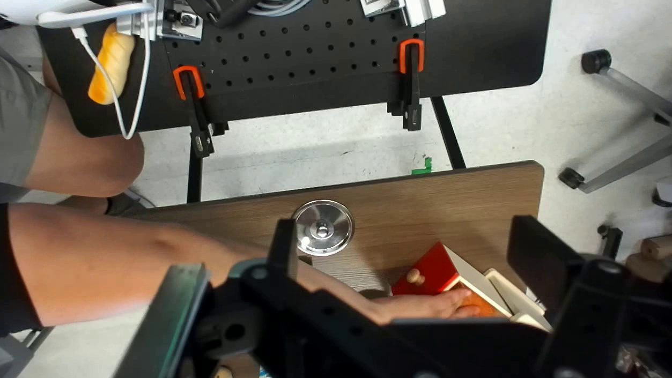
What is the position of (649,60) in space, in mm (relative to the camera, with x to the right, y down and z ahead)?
(920, -376, 1149)

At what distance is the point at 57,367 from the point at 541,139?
2029 millimetres

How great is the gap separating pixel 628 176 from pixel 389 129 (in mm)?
850

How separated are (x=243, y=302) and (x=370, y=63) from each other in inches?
16.21

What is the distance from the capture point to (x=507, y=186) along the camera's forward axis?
1.881 feet

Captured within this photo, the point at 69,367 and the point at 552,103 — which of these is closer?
the point at 552,103

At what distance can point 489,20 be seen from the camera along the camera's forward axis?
46.5cm

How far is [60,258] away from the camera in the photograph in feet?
1.052

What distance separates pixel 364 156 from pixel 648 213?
1.054 m

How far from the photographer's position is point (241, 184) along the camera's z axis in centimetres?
122.9

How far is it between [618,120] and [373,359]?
4.818 ft

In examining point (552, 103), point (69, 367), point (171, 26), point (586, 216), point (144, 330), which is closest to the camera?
point (144, 330)

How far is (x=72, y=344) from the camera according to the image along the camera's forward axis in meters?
1.558

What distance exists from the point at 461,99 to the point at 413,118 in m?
0.759

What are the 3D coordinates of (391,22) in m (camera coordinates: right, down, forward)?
(0.064, -0.193, 0.456)

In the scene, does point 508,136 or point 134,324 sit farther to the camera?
point 134,324

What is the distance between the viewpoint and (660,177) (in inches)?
52.28

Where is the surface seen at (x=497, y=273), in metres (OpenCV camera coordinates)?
(0.269, 0.141, 0.652)

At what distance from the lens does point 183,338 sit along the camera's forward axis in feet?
0.287

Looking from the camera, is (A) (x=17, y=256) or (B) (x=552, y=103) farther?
(B) (x=552, y=103)

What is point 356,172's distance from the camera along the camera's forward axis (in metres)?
1.225

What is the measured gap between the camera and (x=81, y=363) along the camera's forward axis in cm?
161.0

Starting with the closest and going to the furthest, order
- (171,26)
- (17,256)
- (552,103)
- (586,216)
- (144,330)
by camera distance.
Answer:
(144,330)
(17,256)
(171,26)
(552,103)
(586,216)
